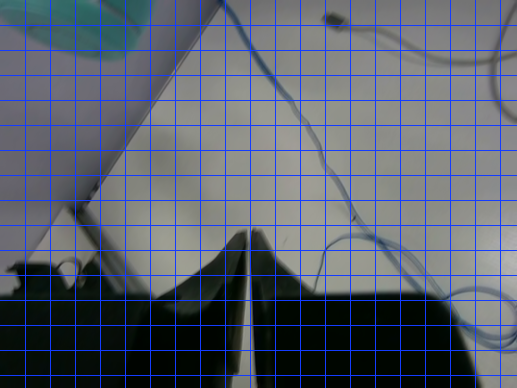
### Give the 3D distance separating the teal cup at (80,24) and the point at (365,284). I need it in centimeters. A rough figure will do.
In the real scene, the teal cup at (80,24) and the point at (365,284) are separated by 33 cm, point to point.

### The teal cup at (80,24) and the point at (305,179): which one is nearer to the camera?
Between the point at (305,179) and the teal cup at (80,24), the nearer to the camera turns out to be the teal cup at (80,24).

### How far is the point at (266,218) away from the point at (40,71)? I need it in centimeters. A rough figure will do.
The real-world distance between the point at (266,218) and the point at (40,71) is approximately 49 cm.

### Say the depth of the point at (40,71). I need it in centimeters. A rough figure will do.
Seen from the camera, the point at (40,71) lies at a depth of 56 cm.

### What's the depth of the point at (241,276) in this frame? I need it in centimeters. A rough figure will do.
As far as I can tell, the point at (241,276) is 9 cm from the camera.

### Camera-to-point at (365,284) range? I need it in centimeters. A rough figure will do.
Relative to the camera, the point at (365,284) sits at a depth of 34 cm.

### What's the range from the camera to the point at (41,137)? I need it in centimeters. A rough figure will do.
The distance between the lens and the point at (41,137) is 61 cm.

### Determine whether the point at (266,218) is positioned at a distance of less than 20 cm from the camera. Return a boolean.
False

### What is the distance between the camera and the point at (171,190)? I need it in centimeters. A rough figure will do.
The depth of the point at (171,190) is 55 cm.

